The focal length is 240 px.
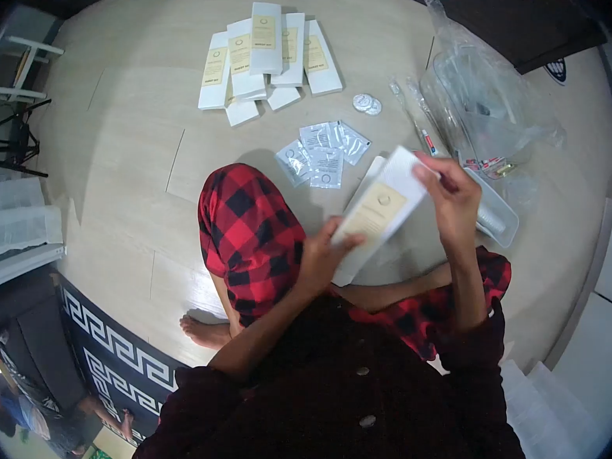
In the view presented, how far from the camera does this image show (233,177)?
376 millimetres

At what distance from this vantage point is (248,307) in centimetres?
38.0

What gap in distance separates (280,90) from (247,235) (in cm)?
29.0

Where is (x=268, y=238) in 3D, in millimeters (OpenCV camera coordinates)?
(-58, 14, 369)

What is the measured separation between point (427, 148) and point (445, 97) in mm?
121

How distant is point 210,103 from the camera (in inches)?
16.07

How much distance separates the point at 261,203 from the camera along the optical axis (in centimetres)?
38.3

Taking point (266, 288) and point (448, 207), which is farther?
point (266, 288)

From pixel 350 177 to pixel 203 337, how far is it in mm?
470

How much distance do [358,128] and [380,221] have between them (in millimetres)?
241

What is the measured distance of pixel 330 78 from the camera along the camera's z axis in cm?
40.9

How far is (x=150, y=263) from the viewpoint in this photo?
0.517 m

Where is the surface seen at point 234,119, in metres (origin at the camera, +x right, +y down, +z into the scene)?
(-0.142, -0.222, 0.430)

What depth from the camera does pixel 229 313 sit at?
0.455 m

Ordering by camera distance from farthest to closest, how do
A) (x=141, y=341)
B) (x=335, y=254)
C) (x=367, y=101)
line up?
(x=141, y=341) → (x=367, y=101) → (x=335, y=254)

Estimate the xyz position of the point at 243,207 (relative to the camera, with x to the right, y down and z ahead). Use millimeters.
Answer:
(-100, -36, 378)

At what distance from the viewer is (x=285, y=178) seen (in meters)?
0.465

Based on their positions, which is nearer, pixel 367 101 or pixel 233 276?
pixel 233 276

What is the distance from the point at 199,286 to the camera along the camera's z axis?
519 mm

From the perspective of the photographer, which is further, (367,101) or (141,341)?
(141,341)

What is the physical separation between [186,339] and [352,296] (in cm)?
46.7

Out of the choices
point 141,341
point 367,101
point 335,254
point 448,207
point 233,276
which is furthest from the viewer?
point 141,341

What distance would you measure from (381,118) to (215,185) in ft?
1.144
